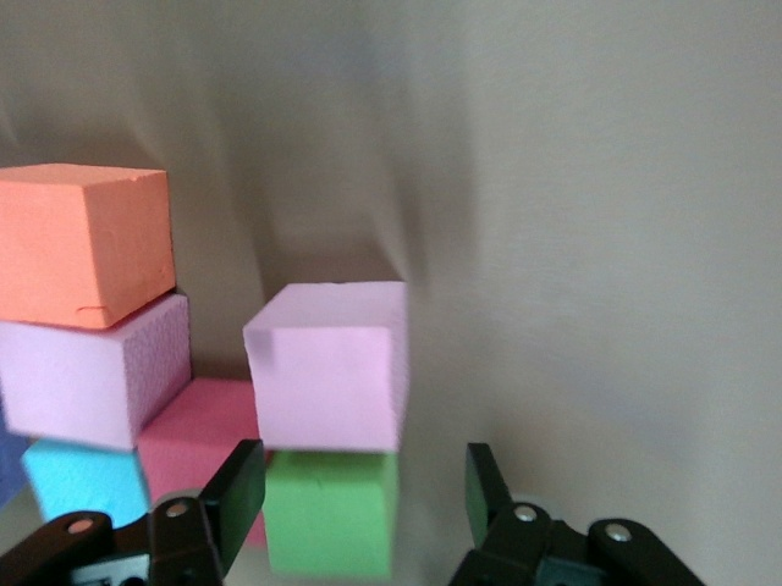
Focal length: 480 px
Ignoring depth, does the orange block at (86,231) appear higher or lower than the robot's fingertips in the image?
In the image, the orange block at (86,231) appears higher than the robot's fingertips.

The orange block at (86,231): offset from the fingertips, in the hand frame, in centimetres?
11.3 cm to the left, 8.7 cm up and 3.1 cm forward to reach the orange block at (86,231).

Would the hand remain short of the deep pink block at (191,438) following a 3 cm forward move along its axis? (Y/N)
Y

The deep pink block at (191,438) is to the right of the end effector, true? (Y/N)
N

